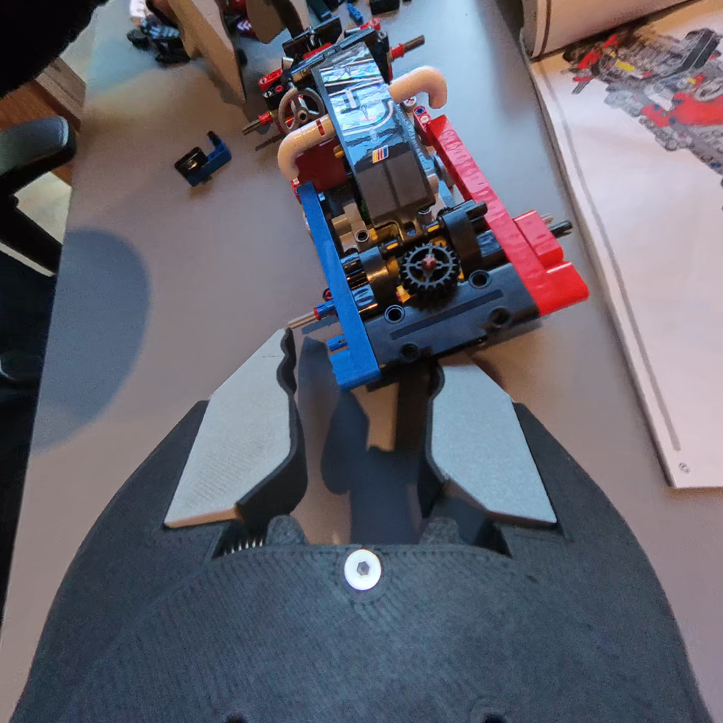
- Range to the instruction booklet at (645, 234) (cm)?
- Around 14.0 cm
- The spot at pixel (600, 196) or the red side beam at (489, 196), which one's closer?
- The red side beam at (489, 196)
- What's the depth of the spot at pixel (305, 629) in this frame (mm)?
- Around 43 mm
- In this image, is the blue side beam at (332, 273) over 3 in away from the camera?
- Yes
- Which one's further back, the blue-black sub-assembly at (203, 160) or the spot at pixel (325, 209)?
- The blue-black sub-assembly at (203, 160)
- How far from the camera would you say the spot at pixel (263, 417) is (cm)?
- Around 8.5 cm
